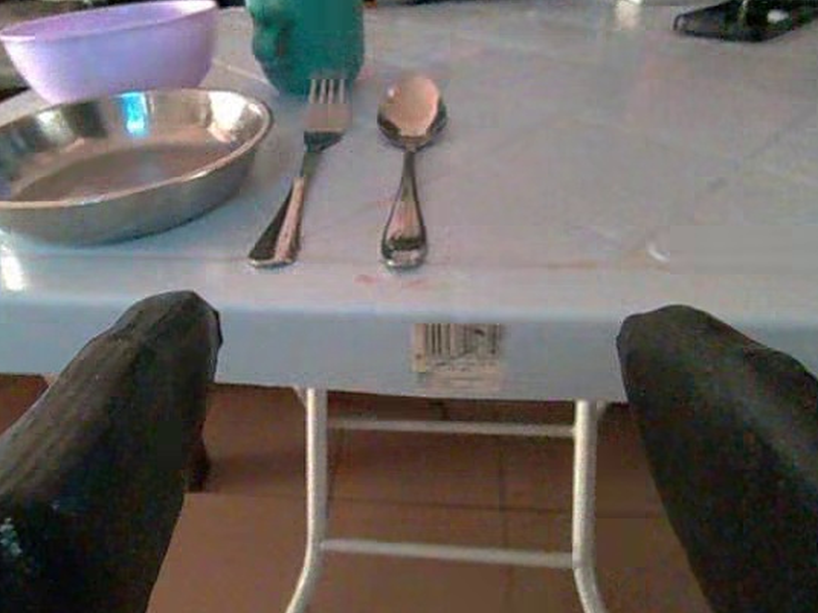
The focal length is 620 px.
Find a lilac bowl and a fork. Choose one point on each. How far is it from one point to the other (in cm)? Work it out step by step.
Lilac bowl: at (147, 46), depth ≈ 36.1 cm
Fork: at (327, 119), depth ≈ 35.3 cm
Offset in the image plane ≈ 11.5 cm
Depth offset = 36.1 − 35.3 = 0.8 cm
Total distance = √(offset in the image plane² + depth offset²) = √(11.5² + 0.8²) = 11.5 cm
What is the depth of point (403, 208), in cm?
25.9
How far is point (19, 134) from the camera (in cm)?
32.7
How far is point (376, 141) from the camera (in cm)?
33.3
